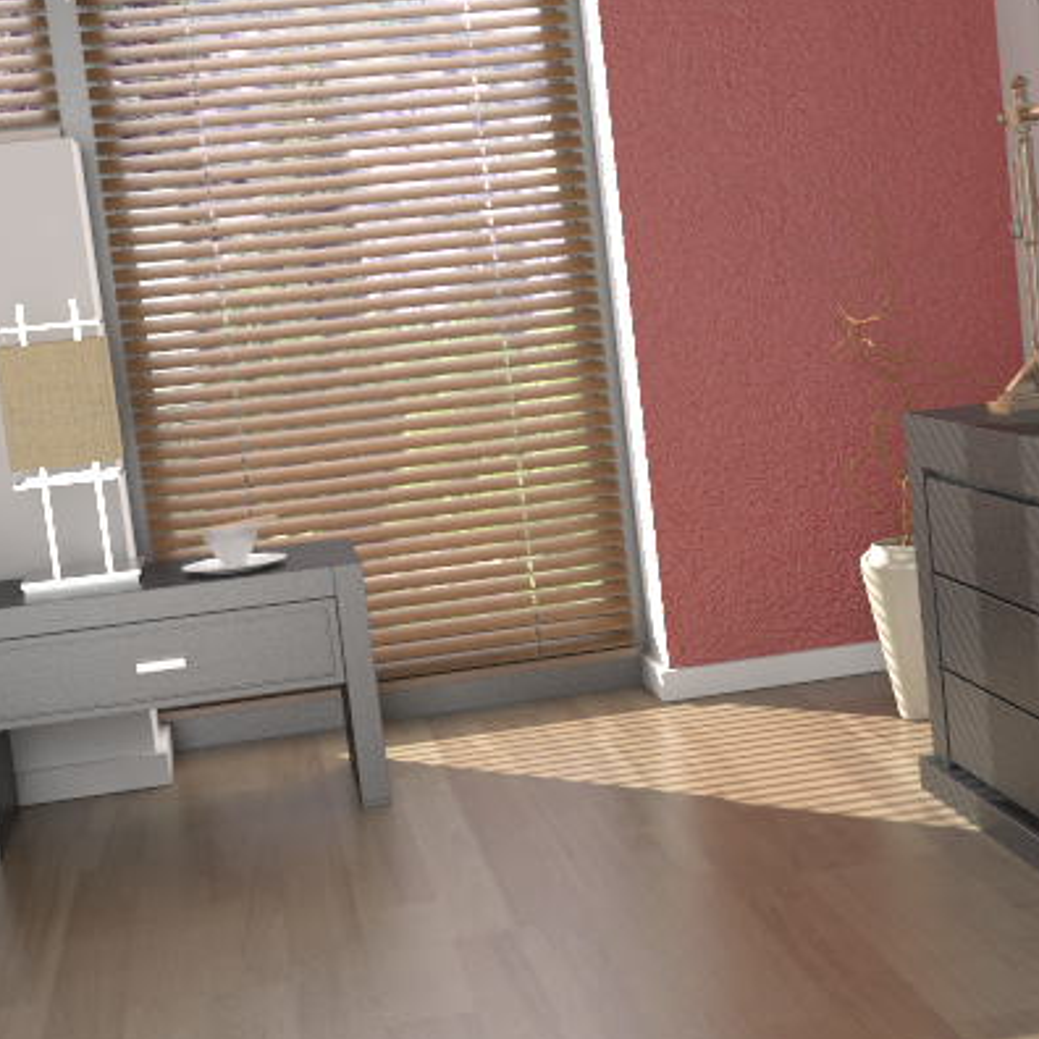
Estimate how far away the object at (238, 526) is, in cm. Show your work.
Edge pixels: (197, 531), (278, 521)
Physical span ≈ 14.2 cm
Span in pixels = √((278 - 197)² + (531 - 521)²) = 82 px
Focal length ≈ 2330 px
Distance = focal length · physical span / span in pixels = 2330 · 14.2 / 82 = 403.5 cm
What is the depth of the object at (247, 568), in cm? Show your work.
Edge pixels: (181, 570), (286, 559)
Physical span ≈ 18.4 cm
Span in pixels = √((286 - 181)² + (570 - 559)²) = 106 px
Distance = focal length · physical span / span in pixels = 2330 · 18.4 / 106 = 404.5 cm
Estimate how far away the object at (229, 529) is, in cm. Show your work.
Edge pixels: (175, 531), (265, 526)
Physical span ≈ 15.6 cm
Span in pixels = √((265 - 175)² + (531 - 526)²) = 90 px
Distance = focal length · physical span / span in pixels = 2330 · 15.6 / 90 = 403.9 cm
